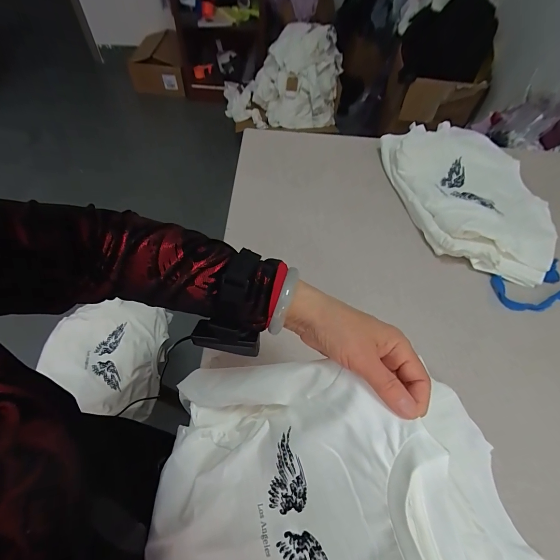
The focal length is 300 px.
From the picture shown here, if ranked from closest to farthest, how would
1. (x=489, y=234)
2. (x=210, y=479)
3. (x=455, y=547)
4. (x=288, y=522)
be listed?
(x=455, y=547) → (x=288, y=522) → (x=210, y=479) → (x=489, y=234)

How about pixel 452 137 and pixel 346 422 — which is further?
pixel 452 137

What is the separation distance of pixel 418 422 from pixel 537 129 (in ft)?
4.962

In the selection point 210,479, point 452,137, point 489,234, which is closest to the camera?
point 210,479

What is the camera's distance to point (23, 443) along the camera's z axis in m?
0.169

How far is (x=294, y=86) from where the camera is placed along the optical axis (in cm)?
186.6

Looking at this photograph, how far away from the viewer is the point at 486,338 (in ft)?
1.779

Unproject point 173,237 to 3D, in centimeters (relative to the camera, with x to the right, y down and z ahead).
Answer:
(-10.1, -3.9, 27.7)

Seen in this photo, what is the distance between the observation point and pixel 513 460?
0.438 meters

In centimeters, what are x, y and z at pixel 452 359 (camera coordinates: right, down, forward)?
(28.5, 13.6, 51.7)

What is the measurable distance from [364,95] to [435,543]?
9.290ft

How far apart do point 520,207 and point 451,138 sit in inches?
8.47

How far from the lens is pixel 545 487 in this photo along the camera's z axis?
0.425 m

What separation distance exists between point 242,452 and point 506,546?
1.145 feet

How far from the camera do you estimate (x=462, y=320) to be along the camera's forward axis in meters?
0.559

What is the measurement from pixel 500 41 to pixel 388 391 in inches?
96.57

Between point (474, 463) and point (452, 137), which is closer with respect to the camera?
point (474, 463)

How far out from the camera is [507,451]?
443 mm

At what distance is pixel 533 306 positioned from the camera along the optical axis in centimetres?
58.3

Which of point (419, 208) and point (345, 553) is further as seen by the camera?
point (419, 208)

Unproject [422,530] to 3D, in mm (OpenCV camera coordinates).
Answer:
(107, 190, 224)

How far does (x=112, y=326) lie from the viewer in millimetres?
762

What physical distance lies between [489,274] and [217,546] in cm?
63.8
